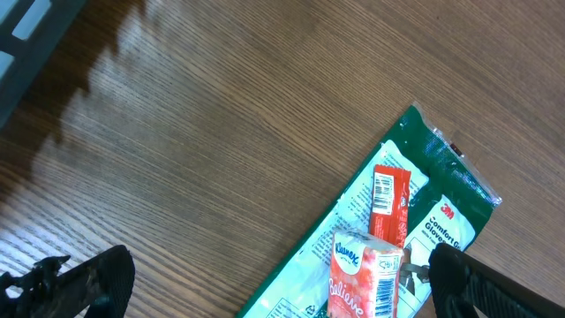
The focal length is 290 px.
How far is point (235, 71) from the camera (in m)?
0.229
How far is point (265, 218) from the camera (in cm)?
23.6
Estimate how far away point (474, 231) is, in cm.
26.9
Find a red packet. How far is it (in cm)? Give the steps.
Location: (391, 190)
Edge pixels: (372, 204), (407, 208)
Apparent size = √((407 - 372)² + (208 - 204)²) = 35 px
True size ≈ 2.9 cm
Distance from the camera = focal length × true size / apparent size = 290 × 2.9 / 35 = 24.0 cm
